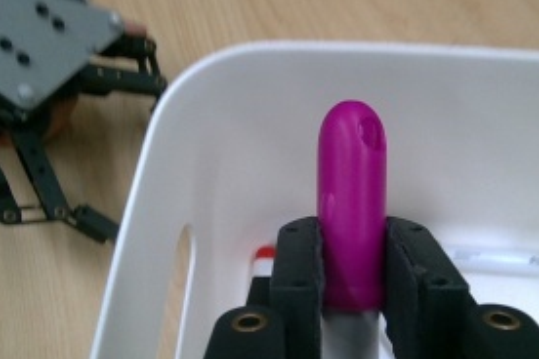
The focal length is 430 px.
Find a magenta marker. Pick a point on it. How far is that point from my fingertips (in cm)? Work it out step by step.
Where the fingertips would meet: at (349, 247), depth ≈ 11.2 cm
Magenta marker: at (352, 133), depth ≈ 9.7 cm
Ahead = object depth - fingertip depth = 9.7 - 11.2 = -1.5 cm
Right of the fingertips ≈ 0.0 cm
Down from the fingertips ≈ -2.7 cm
Total distance = √(ahead² + right² + down²) = √((-1.5)² + 0.0² + (-2.7)²) = 3.1 cm
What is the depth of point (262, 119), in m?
0.169
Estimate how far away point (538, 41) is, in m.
0.340
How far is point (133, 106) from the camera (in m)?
0.303
